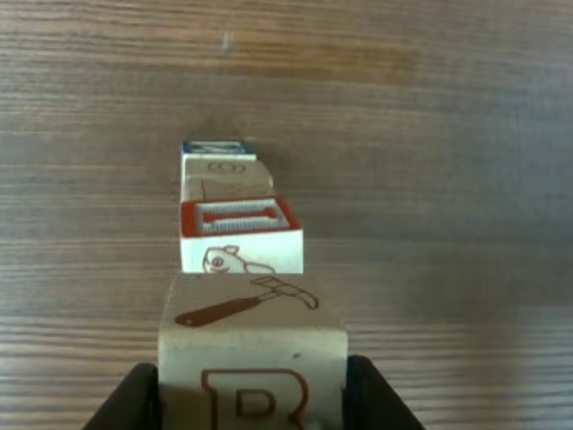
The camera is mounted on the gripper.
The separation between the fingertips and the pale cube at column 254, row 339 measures 1.3 cm.
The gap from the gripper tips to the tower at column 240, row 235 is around 4.2 cm.
